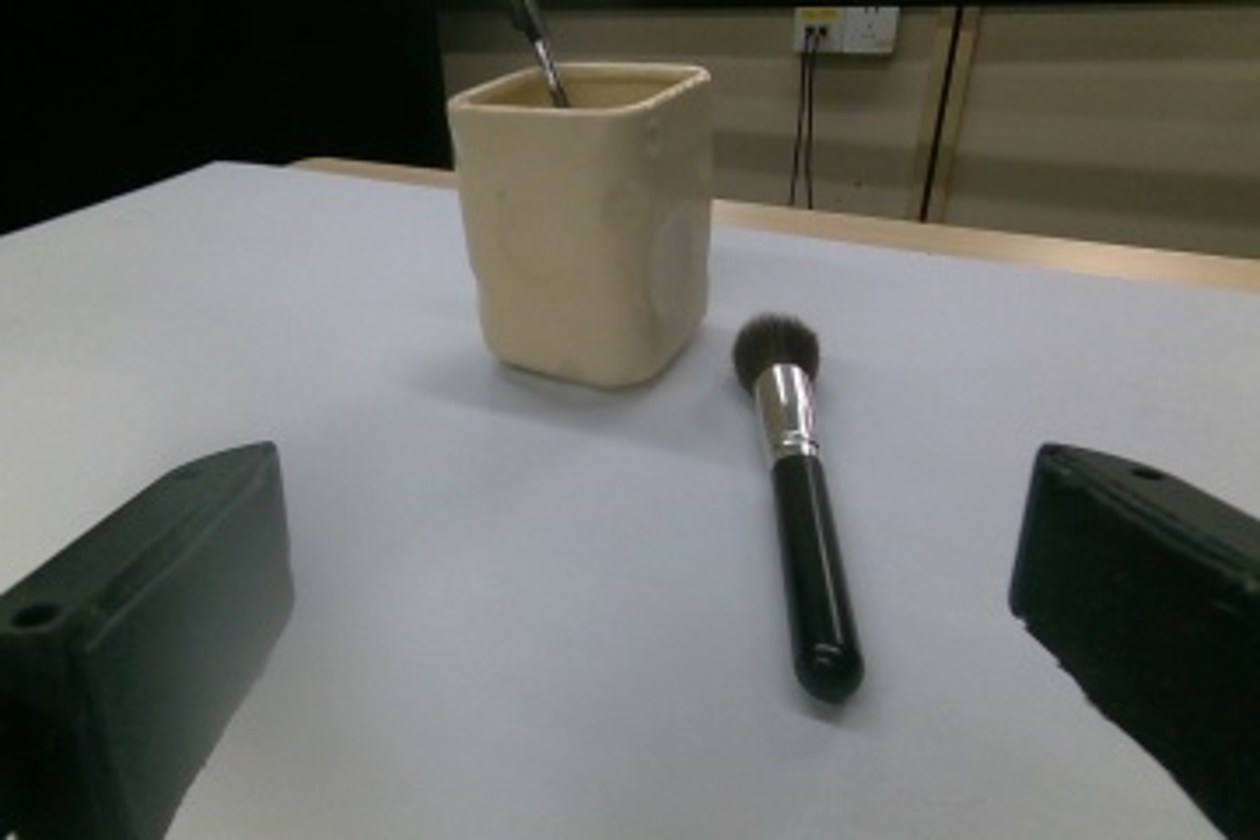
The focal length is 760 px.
I'm curious how wide the handle at x=820, y=617 is. Reply in plain English.
=> 1.4 cm, roughly.
Quick check: width of the cup? Reply in plain English.
=> Something like 9.4 cm.
Looking at this photo, what's the depth of the makeup brush at x=775, y=355? Reply in plain English.
=> 28.2 cm or so.
Please estimate the real-world length of the cup, taking its longest visible dimension. Reply in plain English.
=> Probably 13.5 cm.
